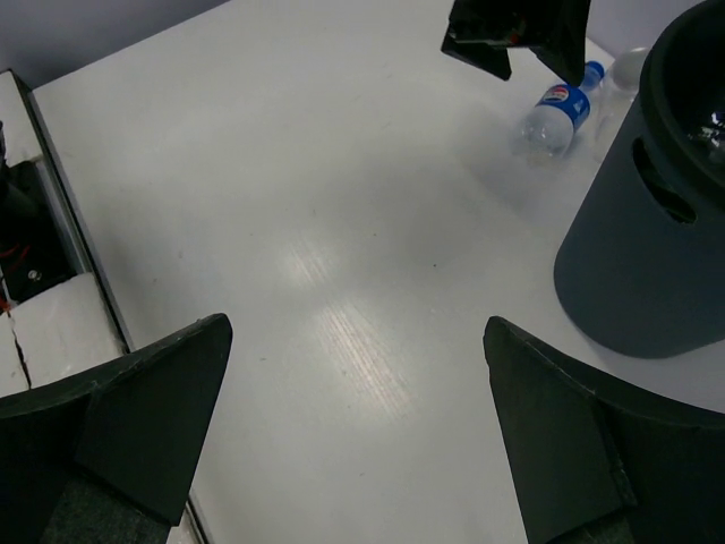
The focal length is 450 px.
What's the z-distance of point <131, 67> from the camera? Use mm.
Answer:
652 millimeters.
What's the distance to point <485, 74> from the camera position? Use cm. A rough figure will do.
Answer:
Close to 60 centimeters.
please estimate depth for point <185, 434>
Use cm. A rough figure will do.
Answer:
I'd say 12 centimeters.
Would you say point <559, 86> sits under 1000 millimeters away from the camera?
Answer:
yes
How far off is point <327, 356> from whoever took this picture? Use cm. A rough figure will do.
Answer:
Around 44 centimeters.
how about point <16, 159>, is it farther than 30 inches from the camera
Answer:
no
